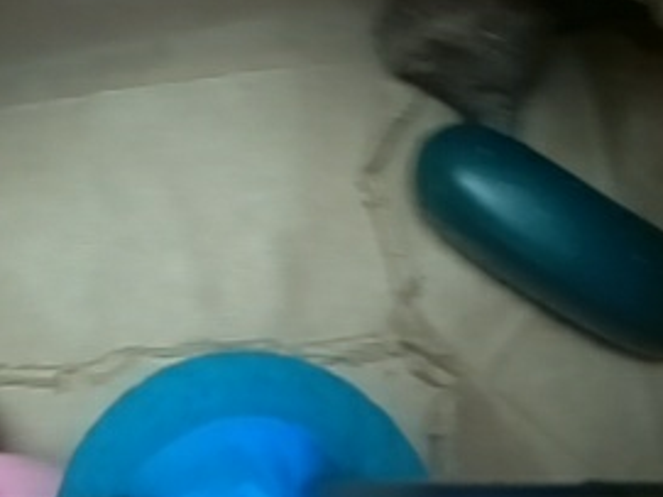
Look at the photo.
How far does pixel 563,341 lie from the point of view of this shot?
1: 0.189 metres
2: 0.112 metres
1
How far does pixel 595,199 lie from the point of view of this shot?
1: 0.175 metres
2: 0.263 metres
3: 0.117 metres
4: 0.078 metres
1
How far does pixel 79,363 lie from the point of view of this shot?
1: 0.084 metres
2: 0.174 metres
2
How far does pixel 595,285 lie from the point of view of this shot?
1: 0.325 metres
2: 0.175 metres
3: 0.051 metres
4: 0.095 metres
2
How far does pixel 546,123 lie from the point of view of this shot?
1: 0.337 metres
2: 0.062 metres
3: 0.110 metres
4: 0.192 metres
4
